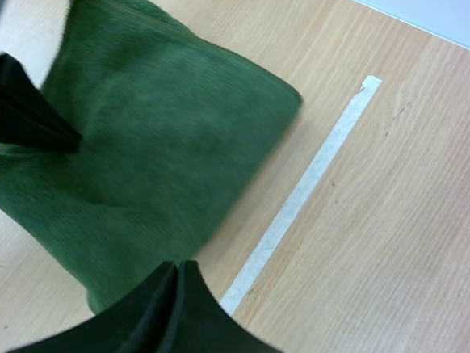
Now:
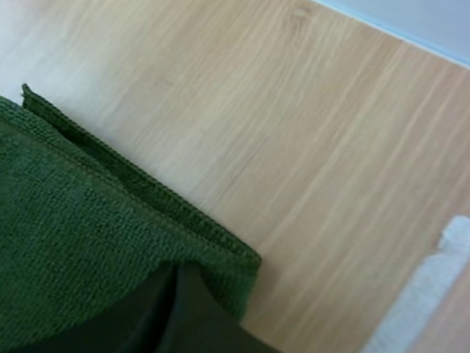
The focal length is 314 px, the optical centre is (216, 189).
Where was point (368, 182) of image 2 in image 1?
[326, 63]
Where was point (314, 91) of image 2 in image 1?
[296, 21]
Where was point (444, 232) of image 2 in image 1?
[362, 83]
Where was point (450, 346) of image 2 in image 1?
[366, 131]
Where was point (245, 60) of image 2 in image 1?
[256, 6]
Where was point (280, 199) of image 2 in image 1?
[281, 74]
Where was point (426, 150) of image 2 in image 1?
[353, 47]
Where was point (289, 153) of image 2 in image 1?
[284, 52]
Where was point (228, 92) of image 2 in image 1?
[248, 23]
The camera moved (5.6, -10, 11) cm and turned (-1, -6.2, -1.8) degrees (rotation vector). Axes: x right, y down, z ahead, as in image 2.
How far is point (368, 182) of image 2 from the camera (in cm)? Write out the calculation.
In image 1: (326, 63)
Lens distortion: small
With the camera's turn undone = (326, 63) rotated by (1, 6.2, 1.8) degrees = (371, 55)
Shift in y = 55 − 182 = -127 px
Pixels from centre = 55 − 189 = -134 px
Depth = (focal length × move down − pixels from centre × move ahead) / shift = (314 × (-10) − (-134) × 11) / (-127) = (-3140 − (-1474)) / (-127) = -1666 / (-127) = 13.1 cm
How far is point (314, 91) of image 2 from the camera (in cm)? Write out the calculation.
In image 1: (296, 21)
Lens distortion: small
With the camera's turn undone = (296, 21) rotated by (1, 6.2, 1.8) degrees = (340, 11)
Shift in y = 11 − 91 = -80 px
Pixels from centre = 11 − 189 = -178 px
Depth = (focal length × move down − pixels from centre × move ahead) / shift = (314 × (-10) − (-178) × 11) / (-80) = (-3140 − (-1958)) / (-80) = -1182 / (-80) = 14.8 cm
